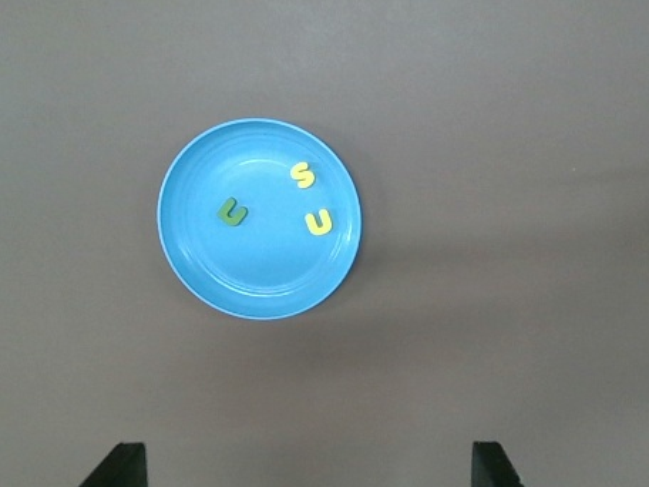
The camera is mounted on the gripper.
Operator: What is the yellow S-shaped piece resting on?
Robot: The yellow S-shaped piece is on the blue plate.
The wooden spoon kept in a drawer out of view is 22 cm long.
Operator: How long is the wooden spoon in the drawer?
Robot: The wooden spoon is 22 cm long.
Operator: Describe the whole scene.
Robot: A round blue plate sits on a plain grey-brown surface, holding three small letter-shaped pieces: a yellow S, a yellow U and a green U. Two dark gripper fingers show at the bottom edge, and soft shadows fall across the surface.
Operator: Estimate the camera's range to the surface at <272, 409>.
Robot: Depth: 23.8 inches.
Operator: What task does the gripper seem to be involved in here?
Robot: It seems to be picking up letter-shaped pieces or placing them on a plate.
